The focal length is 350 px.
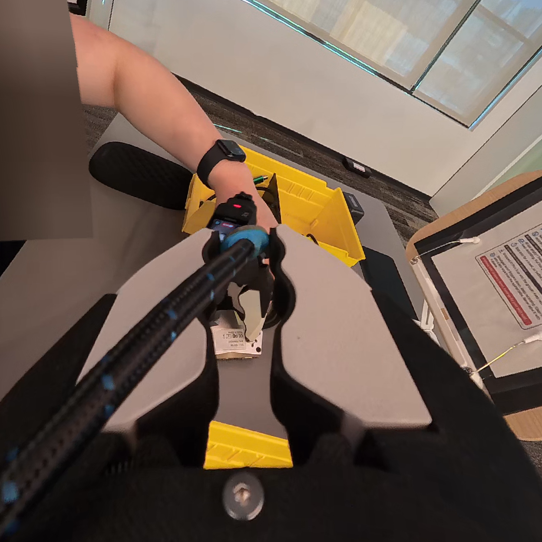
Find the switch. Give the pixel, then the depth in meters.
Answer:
(237, 338), 0.459 meters

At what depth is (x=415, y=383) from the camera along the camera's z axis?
0.074 metres

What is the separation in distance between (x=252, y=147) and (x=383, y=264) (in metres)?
0.440

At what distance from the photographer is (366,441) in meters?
0.066

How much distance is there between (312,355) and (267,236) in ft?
0.211

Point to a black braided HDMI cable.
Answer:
(111, 372)

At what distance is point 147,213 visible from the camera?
21.93 inches

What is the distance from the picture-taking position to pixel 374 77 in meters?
2.868

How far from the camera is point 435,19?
8.702 ft

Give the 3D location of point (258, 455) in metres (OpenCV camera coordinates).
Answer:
(-0.014, 0.163, 0.325)

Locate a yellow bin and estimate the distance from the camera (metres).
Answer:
(318,209), 0.756 metres

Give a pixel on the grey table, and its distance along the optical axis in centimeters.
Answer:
(21, 322), 36.1 centimeters

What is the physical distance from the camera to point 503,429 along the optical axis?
0.221ft

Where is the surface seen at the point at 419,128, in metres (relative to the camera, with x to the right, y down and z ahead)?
(1.334, -1.324, 3.215)

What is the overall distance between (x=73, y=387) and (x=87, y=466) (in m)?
0.017

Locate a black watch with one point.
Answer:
(219, 156)

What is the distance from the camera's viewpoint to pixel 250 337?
441 mm

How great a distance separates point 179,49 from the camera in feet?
8.453
